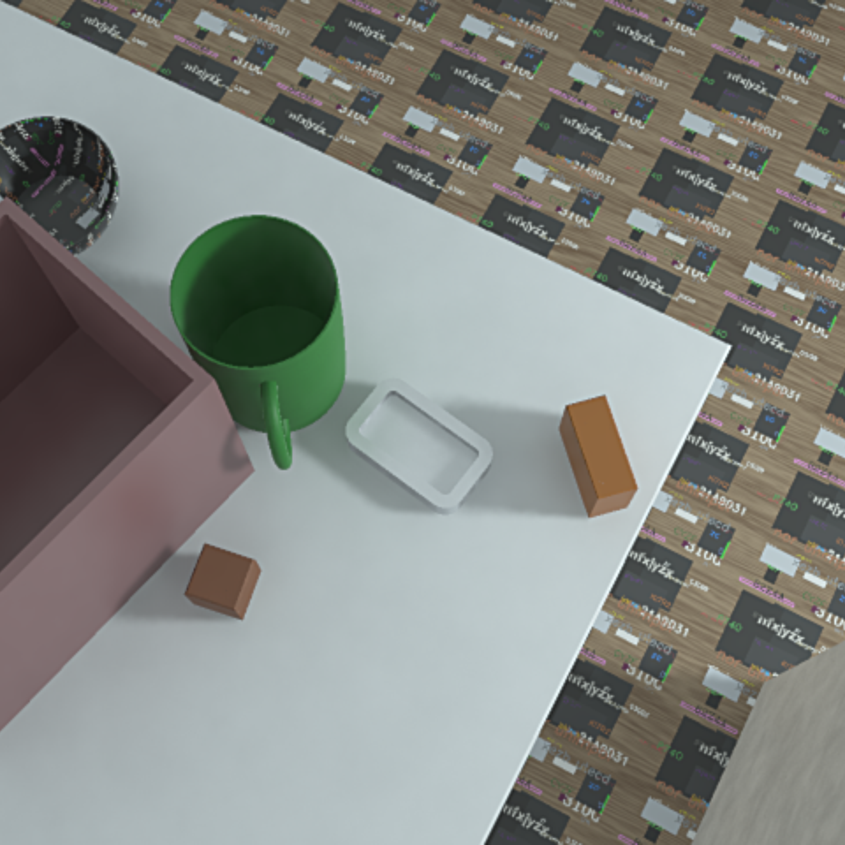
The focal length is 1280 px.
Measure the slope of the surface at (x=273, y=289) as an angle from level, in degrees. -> Approximately 88°
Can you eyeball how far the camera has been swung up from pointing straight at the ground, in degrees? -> Approximately 19°
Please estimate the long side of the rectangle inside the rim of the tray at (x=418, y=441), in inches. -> Approximately 2.9 inches
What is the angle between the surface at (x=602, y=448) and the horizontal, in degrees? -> Approximately 0°
